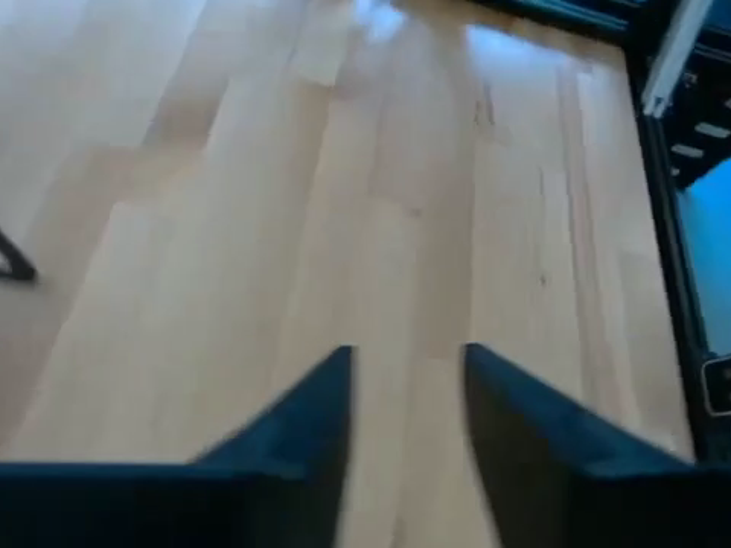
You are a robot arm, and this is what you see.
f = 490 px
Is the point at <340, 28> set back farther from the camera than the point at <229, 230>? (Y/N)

Y

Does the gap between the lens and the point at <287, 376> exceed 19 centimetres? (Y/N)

Y

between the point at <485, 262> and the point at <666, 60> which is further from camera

the point at <666, 60>

